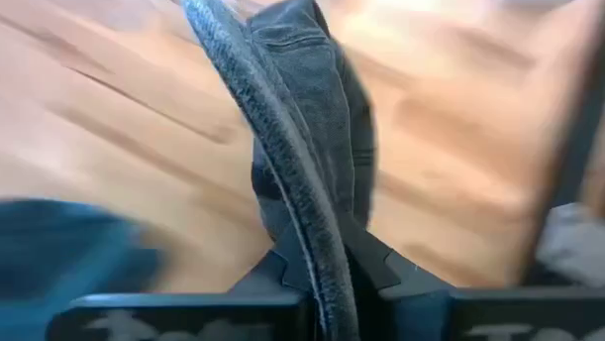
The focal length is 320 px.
Judging from the image, how far is the spot at <513, 51> from the spot at <533, 226> in m? -> 0.171
How far away does the spot at <76, 129> sit from the point where this was shot in m? -> 0.298
depth from camera for the spot at <406, 144>
In m, please. -> 0.299
Distance of the spot at <367, 266> relative to the spot at <406, 144> in m? -> 0.248
How far is the spot at <513, 51> from where the picture was taken in m? -> 0.320
